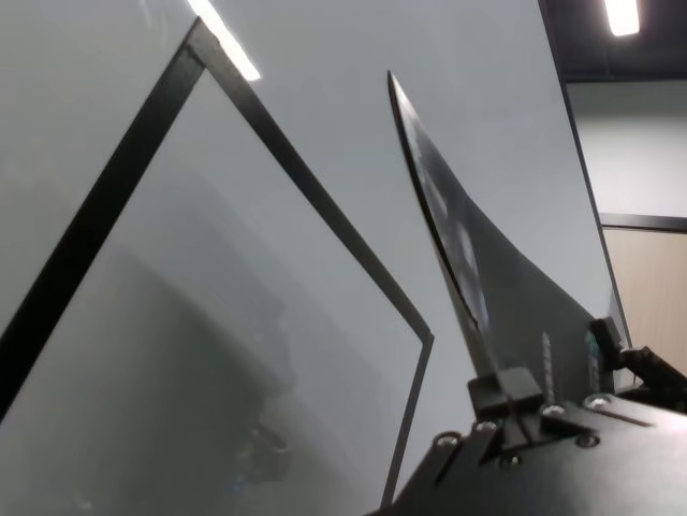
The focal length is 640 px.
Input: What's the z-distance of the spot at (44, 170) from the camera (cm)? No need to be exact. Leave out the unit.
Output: 24
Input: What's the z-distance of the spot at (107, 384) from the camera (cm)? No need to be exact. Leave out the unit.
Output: 26
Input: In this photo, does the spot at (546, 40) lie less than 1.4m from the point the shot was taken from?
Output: yes
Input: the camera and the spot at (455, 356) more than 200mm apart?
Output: yes
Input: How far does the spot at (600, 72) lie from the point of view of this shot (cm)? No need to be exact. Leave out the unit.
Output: 234
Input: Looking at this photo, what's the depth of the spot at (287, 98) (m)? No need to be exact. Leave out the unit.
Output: 0.36
